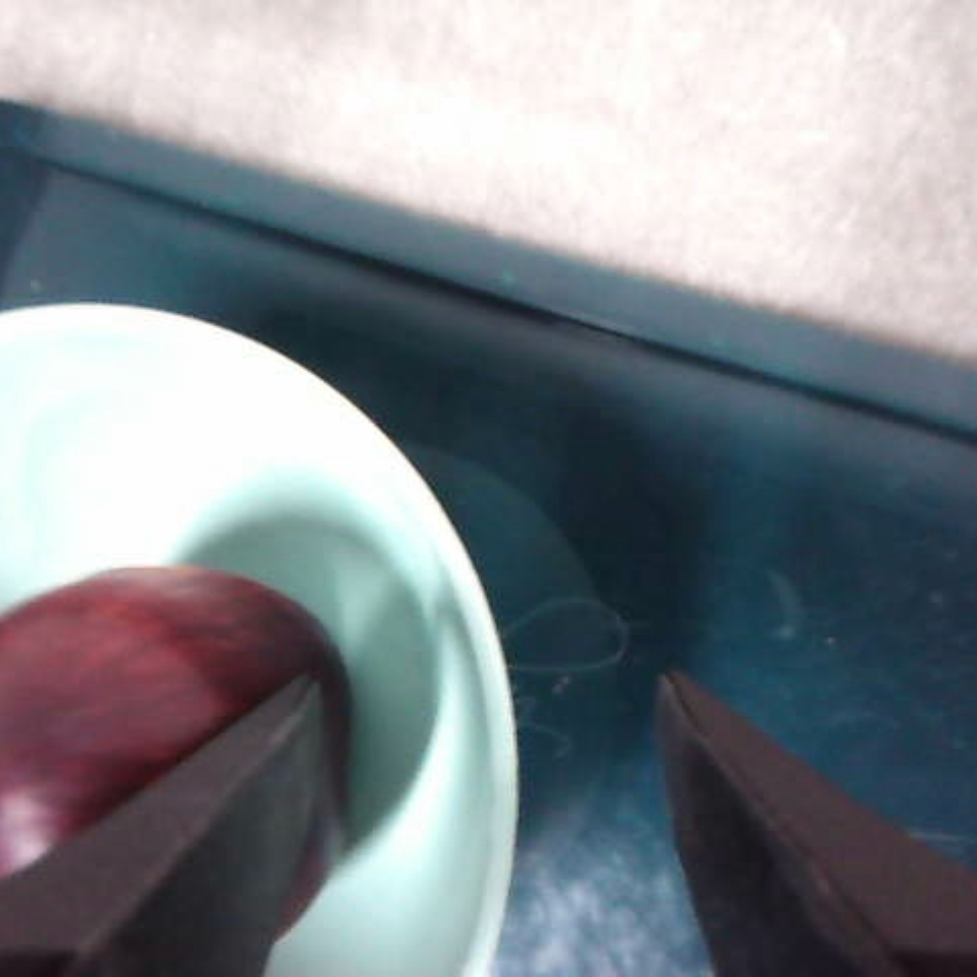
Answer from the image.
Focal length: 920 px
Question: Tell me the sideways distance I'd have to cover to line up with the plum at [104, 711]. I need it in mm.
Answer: 47 to the left

